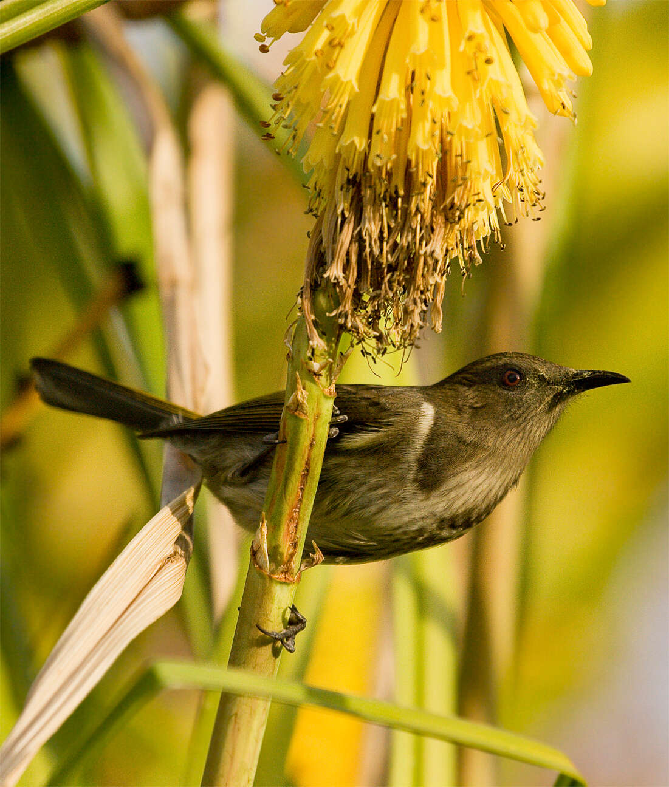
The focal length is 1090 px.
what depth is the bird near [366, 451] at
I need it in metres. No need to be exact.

0.28

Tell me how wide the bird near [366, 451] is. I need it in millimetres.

45

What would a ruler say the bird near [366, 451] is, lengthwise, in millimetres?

150

